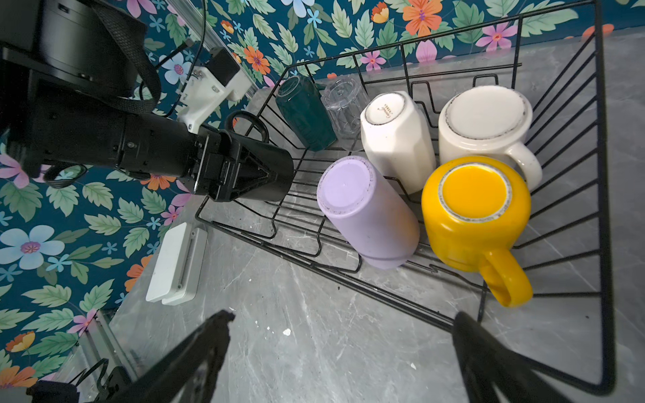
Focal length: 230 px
How does the yellow mug seen at (475, 199) compare with the dark green mug seen at (301, 106) in distance from the camera? Answer closer or farther.
closer

Looking at this image, is the gripper to the left of the dark green mug seen at (301, 106)?
no

Would the lilac tumbler remain out of reach after the fingertips travel 14 centimeters straight toward it?
no

